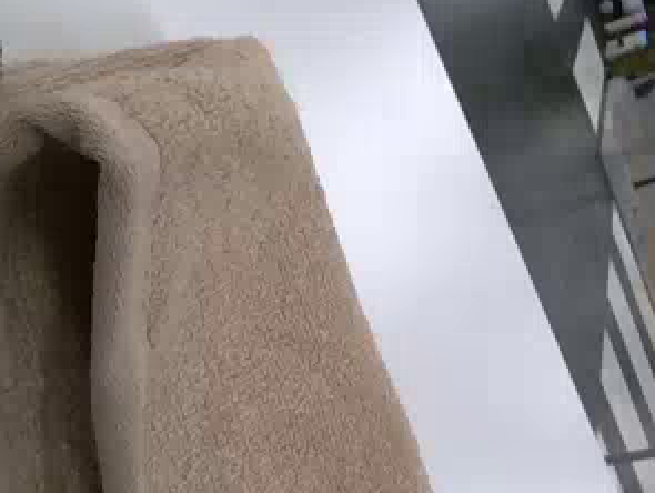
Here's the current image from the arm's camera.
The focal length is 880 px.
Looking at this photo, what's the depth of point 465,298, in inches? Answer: About 20.5 in.
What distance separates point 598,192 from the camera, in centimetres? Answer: About 617.3 cm.
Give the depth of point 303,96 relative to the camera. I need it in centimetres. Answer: About 40.4 cm.
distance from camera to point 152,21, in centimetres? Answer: About 31.7 cm.
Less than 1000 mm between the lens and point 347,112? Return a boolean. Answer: True
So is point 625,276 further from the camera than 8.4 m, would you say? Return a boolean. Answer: False
